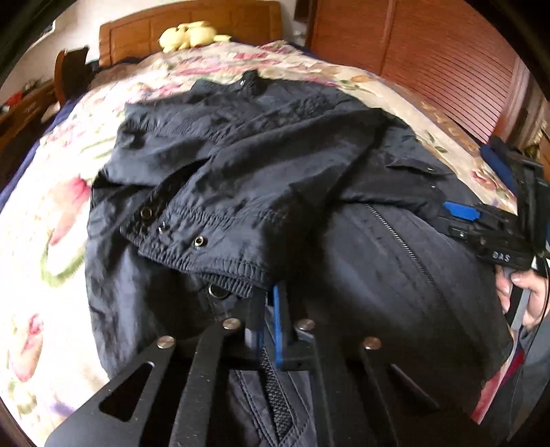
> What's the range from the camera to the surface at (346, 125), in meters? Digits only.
0.252
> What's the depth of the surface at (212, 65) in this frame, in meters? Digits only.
0.685
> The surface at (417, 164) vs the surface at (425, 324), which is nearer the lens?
surface at (425, 324)
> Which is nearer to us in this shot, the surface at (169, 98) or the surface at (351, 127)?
surface at (351, 127)
